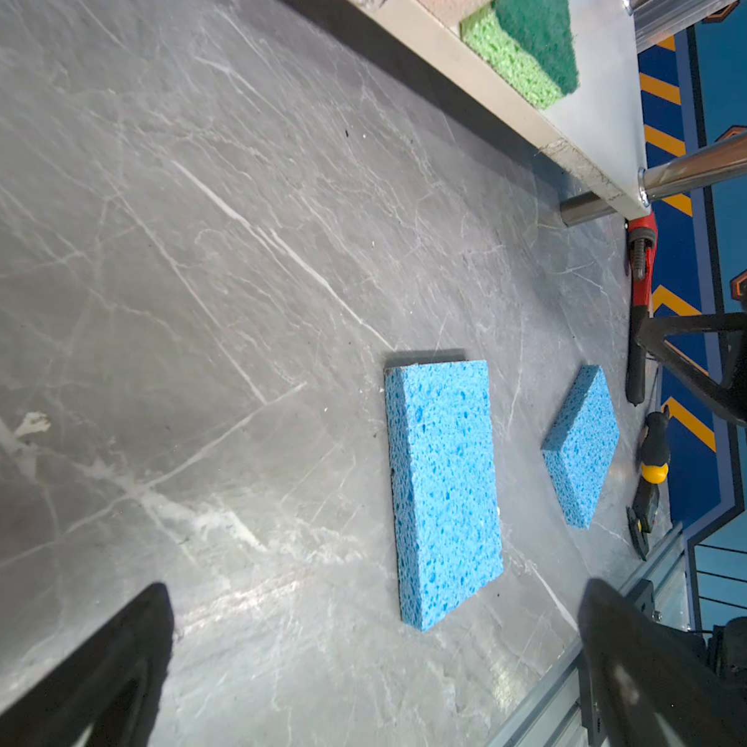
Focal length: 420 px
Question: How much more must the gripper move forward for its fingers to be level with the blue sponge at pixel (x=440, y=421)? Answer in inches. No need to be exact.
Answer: Approximately 5 in.

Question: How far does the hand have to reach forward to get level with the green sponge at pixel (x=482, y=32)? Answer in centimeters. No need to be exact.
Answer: Close to 13 cm.

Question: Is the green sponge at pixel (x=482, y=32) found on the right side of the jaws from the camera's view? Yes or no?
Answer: yes

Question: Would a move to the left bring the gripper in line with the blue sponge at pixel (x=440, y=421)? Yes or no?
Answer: no

